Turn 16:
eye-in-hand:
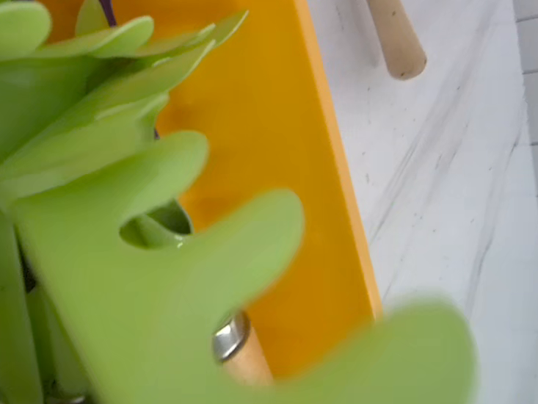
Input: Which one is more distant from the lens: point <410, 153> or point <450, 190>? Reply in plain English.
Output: Point <450, 190> sits farther back.
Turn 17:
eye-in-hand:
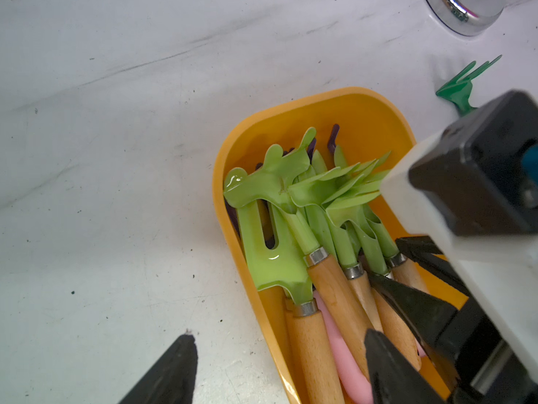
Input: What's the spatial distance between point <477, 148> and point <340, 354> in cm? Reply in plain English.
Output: Close to 15cm.
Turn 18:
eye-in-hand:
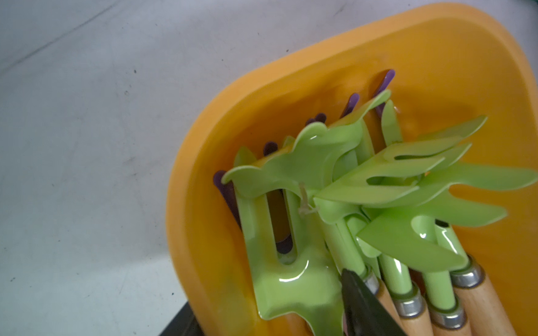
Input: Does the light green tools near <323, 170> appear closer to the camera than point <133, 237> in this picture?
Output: yes
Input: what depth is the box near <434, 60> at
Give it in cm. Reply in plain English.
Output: Looks like 9cm.
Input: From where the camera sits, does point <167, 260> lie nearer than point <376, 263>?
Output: no
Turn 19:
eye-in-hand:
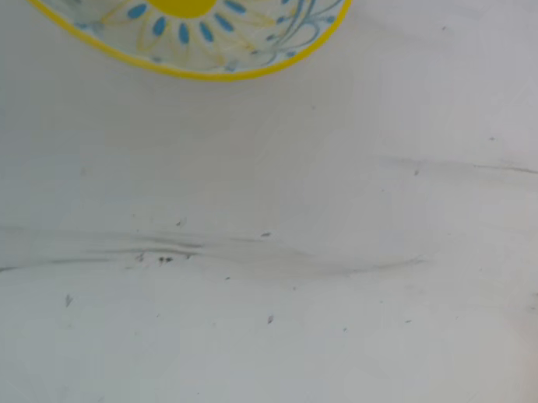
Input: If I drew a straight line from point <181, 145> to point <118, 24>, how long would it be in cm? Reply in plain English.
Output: Straight line: 5cm.
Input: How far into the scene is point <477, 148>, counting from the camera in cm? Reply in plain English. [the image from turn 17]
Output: Somewhere near 8cm.
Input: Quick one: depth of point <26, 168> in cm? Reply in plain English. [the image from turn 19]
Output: Looks like 23cm.
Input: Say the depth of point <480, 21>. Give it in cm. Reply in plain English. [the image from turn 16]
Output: Close to 48cm.
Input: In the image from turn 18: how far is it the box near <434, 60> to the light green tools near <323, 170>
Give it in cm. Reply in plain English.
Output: Close to 7cm.
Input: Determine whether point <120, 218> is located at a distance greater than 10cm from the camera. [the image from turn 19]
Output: yes
